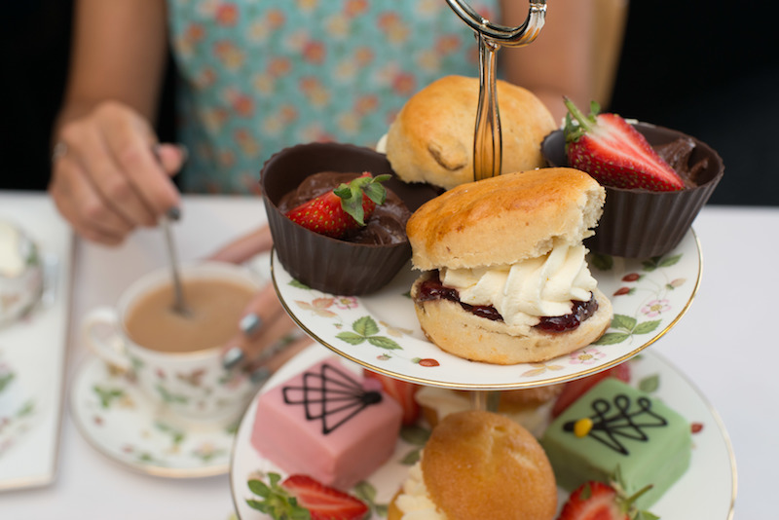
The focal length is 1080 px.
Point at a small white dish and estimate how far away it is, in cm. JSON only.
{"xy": [424, 363], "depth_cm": 37.4}
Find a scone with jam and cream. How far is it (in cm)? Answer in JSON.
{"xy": [509, 266], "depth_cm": 37.8}
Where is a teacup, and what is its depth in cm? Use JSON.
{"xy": [178, 340], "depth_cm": 59.2}
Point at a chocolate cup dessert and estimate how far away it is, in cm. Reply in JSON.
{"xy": [647, 206], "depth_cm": 38.9}
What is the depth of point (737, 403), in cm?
59.1
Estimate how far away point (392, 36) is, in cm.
81.6
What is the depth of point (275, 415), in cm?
49.3
